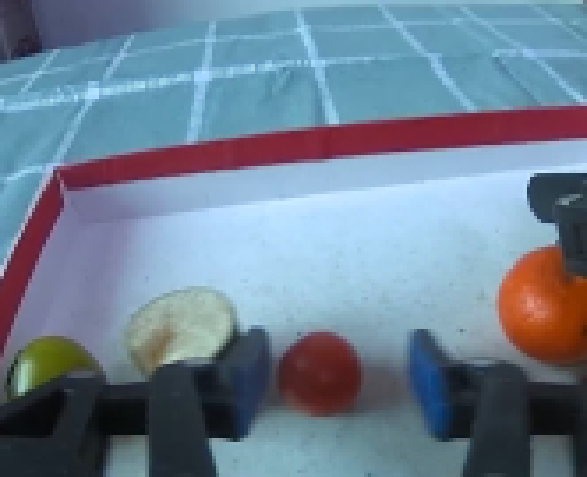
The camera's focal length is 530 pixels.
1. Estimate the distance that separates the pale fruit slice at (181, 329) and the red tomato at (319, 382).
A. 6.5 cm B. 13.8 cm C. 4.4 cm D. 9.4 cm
C. 4.4 cm
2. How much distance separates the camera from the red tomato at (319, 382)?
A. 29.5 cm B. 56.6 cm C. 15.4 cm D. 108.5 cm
C. 15.4 cm
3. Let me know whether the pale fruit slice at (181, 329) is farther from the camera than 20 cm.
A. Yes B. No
B. No
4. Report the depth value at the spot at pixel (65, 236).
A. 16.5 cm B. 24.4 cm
B. 24.4 cm
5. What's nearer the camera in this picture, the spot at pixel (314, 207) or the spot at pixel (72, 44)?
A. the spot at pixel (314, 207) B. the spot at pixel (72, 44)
A. the spot at pixel (314, 207)
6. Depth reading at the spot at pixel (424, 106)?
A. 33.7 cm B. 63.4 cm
A. 33.7 cm
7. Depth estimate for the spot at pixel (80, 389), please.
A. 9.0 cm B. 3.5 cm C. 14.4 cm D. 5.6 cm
A. 9.0 cm
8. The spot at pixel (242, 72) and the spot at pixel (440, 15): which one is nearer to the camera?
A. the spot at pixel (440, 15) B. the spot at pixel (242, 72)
B. the spot at pixel (242, 72)
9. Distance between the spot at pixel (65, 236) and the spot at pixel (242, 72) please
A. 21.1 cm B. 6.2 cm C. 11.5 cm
A. 21.1 cm
